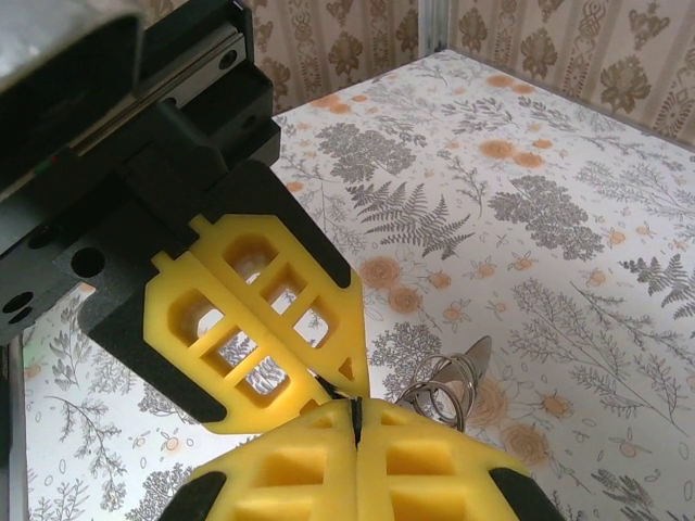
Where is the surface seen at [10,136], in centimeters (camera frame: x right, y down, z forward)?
(-5.2, -1.9, 6.4)

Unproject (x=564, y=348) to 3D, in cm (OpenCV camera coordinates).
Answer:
(16.7, 7.0, 33.0)

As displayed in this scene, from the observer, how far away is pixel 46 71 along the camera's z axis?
0.163 ft

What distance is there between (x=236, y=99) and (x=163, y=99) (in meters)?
0.025

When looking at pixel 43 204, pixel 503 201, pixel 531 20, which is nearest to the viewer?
pixel 43 204

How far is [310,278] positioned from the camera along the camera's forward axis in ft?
0.335

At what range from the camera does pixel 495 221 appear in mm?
434

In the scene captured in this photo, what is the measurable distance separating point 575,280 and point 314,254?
1.118 ft

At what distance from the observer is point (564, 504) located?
0.852ft

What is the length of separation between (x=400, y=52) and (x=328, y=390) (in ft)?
2.646

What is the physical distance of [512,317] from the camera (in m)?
0.355

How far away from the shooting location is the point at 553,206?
439 mm

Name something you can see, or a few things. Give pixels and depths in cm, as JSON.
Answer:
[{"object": "silver blade", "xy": [474, 358], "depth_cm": 33.0}]

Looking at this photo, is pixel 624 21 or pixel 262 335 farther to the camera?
pixel 624 21

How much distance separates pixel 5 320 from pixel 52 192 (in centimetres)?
3.9

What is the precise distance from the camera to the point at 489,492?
5.8cm

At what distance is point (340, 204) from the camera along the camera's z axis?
1.576 feet

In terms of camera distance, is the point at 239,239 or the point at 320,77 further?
the point at 320,77
